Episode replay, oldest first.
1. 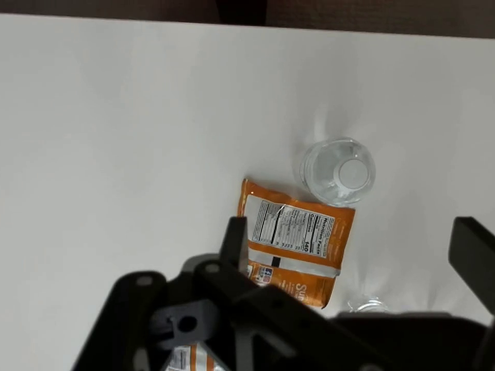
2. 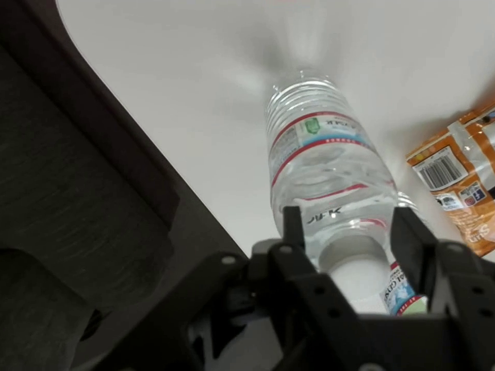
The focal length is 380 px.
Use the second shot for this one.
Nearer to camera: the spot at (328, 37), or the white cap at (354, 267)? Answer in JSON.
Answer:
{"estimate": "white cap at (354, 267)"}
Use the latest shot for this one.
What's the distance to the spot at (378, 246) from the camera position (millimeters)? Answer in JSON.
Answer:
{"estimate_mm": 163}
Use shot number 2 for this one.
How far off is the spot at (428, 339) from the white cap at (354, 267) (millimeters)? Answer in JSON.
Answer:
{"estimate_mm": 72}
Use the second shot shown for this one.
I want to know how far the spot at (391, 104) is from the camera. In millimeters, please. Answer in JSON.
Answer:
{"estimate_mm": 311}
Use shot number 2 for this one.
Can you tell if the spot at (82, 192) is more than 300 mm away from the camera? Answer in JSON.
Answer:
{"estimate": true}
